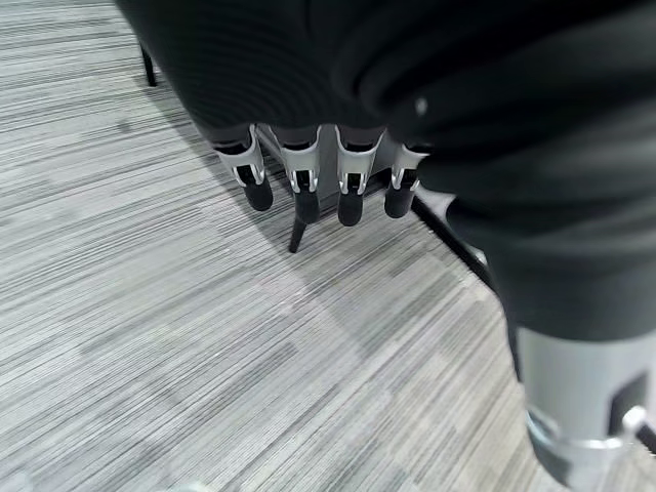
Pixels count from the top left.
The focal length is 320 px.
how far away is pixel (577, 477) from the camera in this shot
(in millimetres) 96 mm.
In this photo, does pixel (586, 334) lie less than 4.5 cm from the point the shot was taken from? No.
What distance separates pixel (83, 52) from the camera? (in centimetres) 90.5 cm.
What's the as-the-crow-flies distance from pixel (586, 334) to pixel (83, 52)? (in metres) 1.295 m.
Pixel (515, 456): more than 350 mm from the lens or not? Yes.
